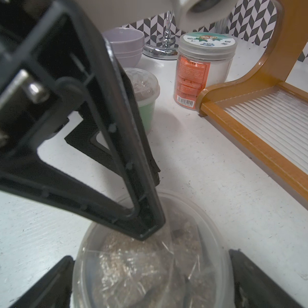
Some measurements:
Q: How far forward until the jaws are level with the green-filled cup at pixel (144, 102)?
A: Roughly 14.5 cm.
